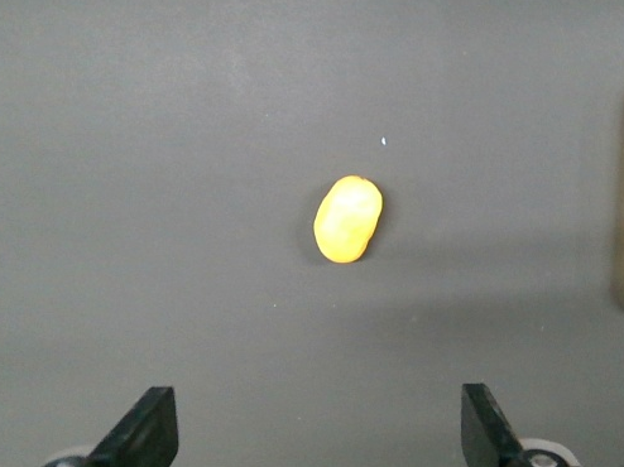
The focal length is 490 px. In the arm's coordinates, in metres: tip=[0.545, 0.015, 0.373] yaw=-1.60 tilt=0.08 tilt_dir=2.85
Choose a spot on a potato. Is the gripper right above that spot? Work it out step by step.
Potato: pixel (349, 213)
Spot straight below the gripper: (348, 239)
Offset right in the picture ≈ 0.002 m
Offset up in the picture ≈ 0.026 m
Picture right, in the arm's axes = (cos(yaw), sin(yaw)) = (cos(-1.60), sin(-1.60)) = (-0.029, -1.000)
Picture up, in the arm's axes = (-sin(yaw), cos(yaw)) = (1.000, -0.029)
Move = offset right × picture right + offset up × picture up = 0.002 × (-0.029, -1.000) + 0.026 × (1.000, -0.029) = (0.026, -0.003) m
New position = tip + move = (0.545, 0.015) + (0.026, -0.003) = (0.571, 0.012) m
Distance to move = √(0.026² + (-0.003)²) = 0.026 m
Lined up (within 0.02 m)? 0.026 ≥ 0.02, so no
